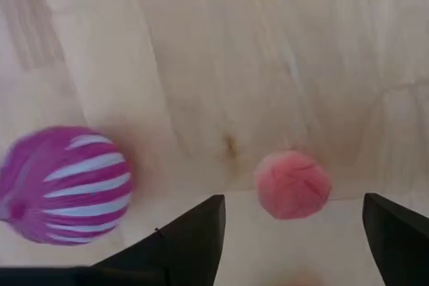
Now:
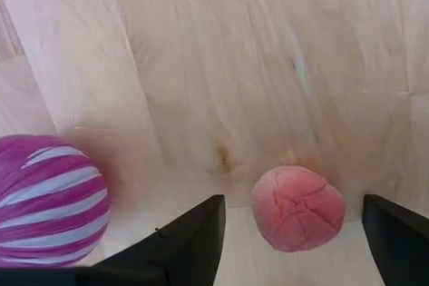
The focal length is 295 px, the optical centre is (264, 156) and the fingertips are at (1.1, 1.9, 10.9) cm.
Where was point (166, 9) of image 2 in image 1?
[185, 25]
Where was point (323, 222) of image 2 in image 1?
[313, 194]
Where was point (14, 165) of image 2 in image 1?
[55, 149]
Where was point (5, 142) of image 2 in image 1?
[48, 131]
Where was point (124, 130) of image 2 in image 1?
[146, 123]
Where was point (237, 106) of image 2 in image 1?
[242, 103]
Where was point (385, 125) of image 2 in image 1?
[363, 117]
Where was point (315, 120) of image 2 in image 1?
[306, 113]
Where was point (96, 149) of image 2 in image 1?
[122, 140]
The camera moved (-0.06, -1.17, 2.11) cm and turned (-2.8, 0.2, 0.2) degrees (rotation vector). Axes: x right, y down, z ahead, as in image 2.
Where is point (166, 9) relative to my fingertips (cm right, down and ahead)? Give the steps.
Match in image 1: (185, 25)
Lens distortion: small
Corrected for the turn = (185, 25) rotated by (2.8, -0.2, -0.2) degrees = (182, 7)
Disparity in x = 182 - 166 = 16 px
Pixels from centre = 182 - 264 = -82 px
Depth = (focal length * move right - pixels from centre * move ahead) / disparity = (295 * (-0.06) - (-82) * 2.11) / 16 = (-17.7 - (-173.02)) / 16 = 155.32 / 16 = 9.7 cm
Right of the camera = (x - centre x) * depth / focal length = (166 - 264) * 9.7 / 295 = -3.2 cm
Down from the camera = (y - centre y) * depth / focal length = (9 - 156) * 9.7 / 295 = -4.8 cm
Offset = (right, down, depth) - fingertips = (-3.2, -4.8, 9.7) - (1.1, 1.9, 10.9) = (-4.3, -6.7, -1.2) cm
Between the fingers? no
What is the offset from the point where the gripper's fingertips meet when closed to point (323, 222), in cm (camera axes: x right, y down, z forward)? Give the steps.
Match in image 1: (313, 194)
Lens distortion: small
Corrected for the turn = (313, 194) rotated by (2.8, -0.2, -0.2) degrees = (312, 179)
Disparity in y = 179 - 222 = -43 px
Pixels from centre = 179 - 156 = 23 px
Depth = (focal length * move down - pixels from centre * move ahead) / disparity = (295 * (-1.17) - 23 * 2.11) / (-43) = (-345.15 - 48.53) / (-43) = -393.68 / (-43) = 9.2 cm
Right of the camera = (x - centre x) * depth / focal length = (323 - 264) * 9.2 / 295 = 1.8 cm
Down from the camera = (y - centre y) * depth / focal length = (222 - 156) * 9.2 / 295 = 2.1 cm
Offset = (right, down, depth) - fingertips = (1.8, 2.1, 9.2) - (1.1, 1.9, 10.9) = (0.7, 0.2, -1.7) cm
Between the fingers? yes
